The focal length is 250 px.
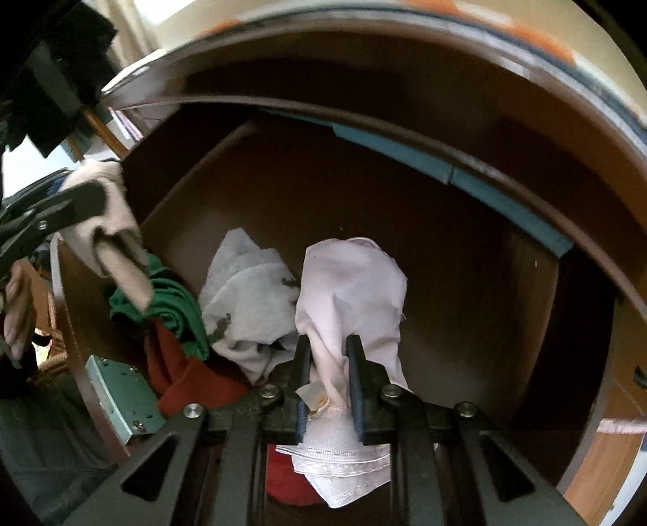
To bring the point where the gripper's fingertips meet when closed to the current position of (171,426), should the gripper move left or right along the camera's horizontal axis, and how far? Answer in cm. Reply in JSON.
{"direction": "left", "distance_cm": 4.6}

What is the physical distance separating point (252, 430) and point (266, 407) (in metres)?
0.012

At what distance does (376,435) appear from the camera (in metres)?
0.062

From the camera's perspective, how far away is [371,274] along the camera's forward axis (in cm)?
12.5

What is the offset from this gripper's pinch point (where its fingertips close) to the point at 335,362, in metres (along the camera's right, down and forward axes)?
(0.003, -0.001, -0.030)

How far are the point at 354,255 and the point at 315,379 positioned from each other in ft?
0.212

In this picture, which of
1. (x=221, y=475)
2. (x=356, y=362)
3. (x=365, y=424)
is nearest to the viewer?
(x=221, y=475)

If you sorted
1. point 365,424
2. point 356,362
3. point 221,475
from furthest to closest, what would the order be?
point 356,362 → point 365,424 → point 221,475

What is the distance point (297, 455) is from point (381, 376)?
0.048m

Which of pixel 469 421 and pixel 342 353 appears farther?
pixel 342 353

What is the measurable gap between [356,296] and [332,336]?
0.95 inches

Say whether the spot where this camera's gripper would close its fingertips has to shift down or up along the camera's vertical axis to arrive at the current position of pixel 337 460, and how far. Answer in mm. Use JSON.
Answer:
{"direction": "down", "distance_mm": 36}

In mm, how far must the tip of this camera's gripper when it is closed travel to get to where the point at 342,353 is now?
27

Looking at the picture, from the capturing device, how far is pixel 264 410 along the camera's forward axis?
0.067 m

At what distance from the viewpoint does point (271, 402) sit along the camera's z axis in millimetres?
70

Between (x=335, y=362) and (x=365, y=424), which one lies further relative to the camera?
(x=335, y=362)

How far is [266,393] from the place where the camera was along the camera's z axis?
73 mm

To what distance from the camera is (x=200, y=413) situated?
0.060m

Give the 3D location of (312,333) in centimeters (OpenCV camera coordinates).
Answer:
(-0.6, 2.5, 10.8)

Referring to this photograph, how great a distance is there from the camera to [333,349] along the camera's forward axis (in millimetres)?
102

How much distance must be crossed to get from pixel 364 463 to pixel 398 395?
0.040m

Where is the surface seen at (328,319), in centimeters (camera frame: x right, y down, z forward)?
(0.2, 1.9, 10.8)

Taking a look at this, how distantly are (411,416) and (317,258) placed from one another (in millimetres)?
88

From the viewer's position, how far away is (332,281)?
0.386 feet

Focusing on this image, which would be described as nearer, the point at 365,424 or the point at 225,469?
the point at 225,469

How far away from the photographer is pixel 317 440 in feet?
0.272

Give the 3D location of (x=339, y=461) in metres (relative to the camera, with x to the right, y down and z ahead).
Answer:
(0.006, 0.073, 0.079)
